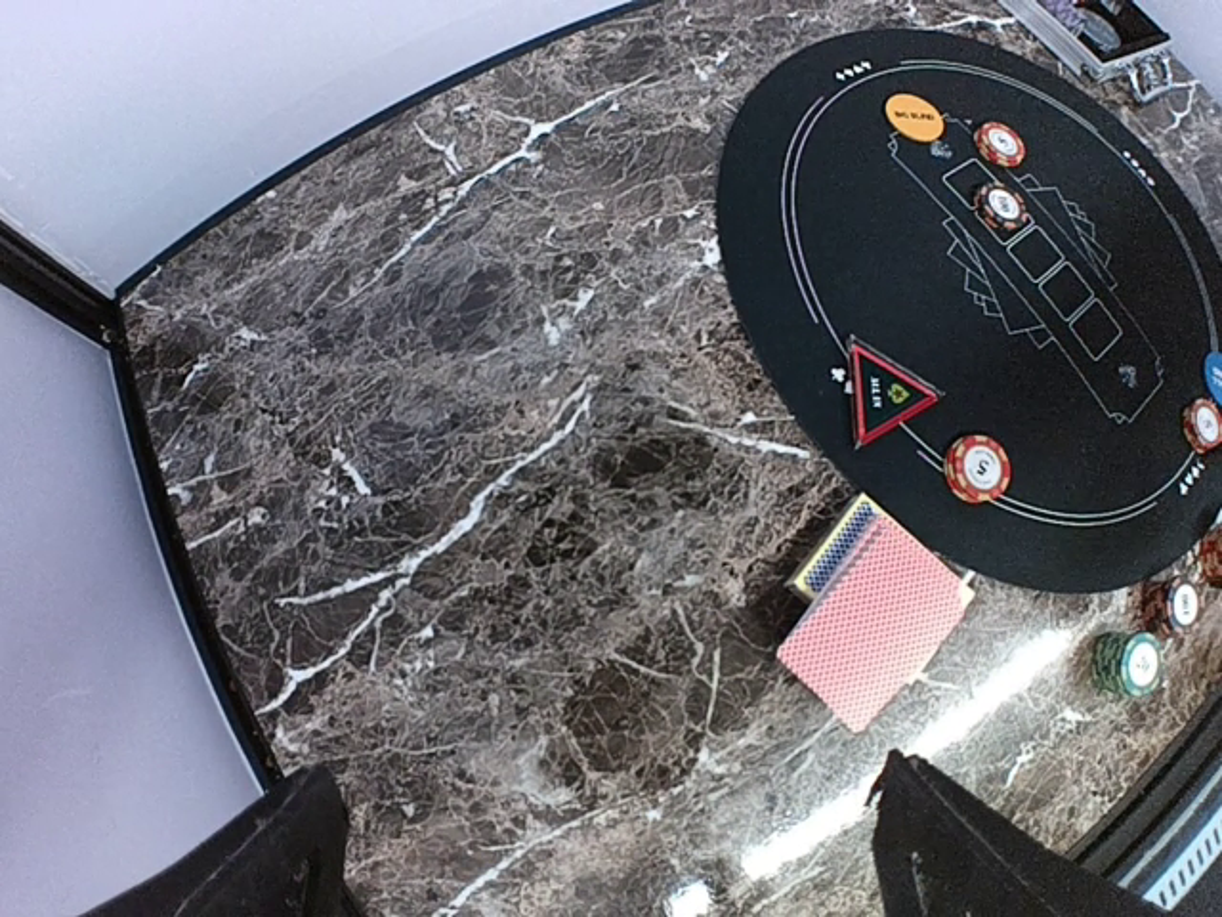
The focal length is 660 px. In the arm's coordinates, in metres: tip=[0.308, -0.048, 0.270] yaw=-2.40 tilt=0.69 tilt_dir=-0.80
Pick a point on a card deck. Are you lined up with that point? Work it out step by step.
Card deck: pixel (879, 612)
Going straight down, the gripper lands at: (622, 689)
Offset right in the image: about 0.134 m
Offset up in the image: about 0.033 m
Image right, in the arm's axes = (cos(yaw), sin(yaw)) = (cos(-2.40), sin(-2.40)) = (-0.737, -0.675)
Image up, in the arm's axes = (-sin(yaw), cos(yaw)) = (0.675, -0.737)
Move = offset right * image right + offset up * image up = 0.134 * (-0.737, -0.675) + 0.033 * (0.675, -0.737) = (-0.076, -0.115) m
Goal = tip + move = (0.308, -0.048) + (-0.076, -0.115) = (0.232, -0.163) m
Length of the move = sqrt((-0.076)^2 + (-0.115)^2) = 0.138 m
Lined up (within 0.02 m)? 0.138 >= 0.02, so no
